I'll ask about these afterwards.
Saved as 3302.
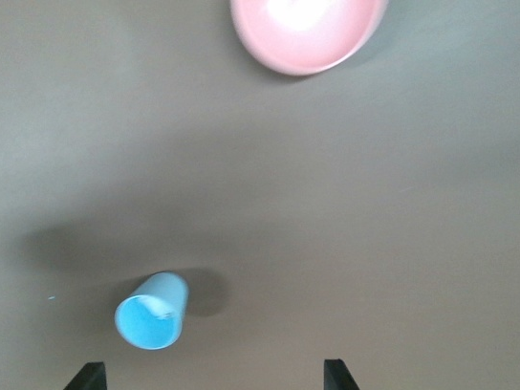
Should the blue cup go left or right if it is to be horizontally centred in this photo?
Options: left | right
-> right
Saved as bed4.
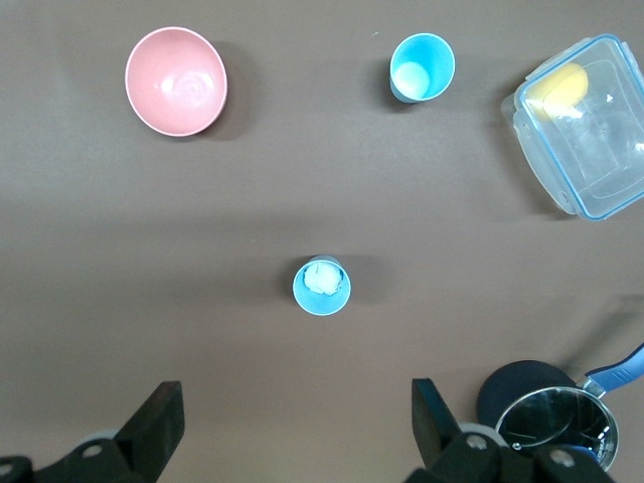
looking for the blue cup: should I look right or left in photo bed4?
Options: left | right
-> right
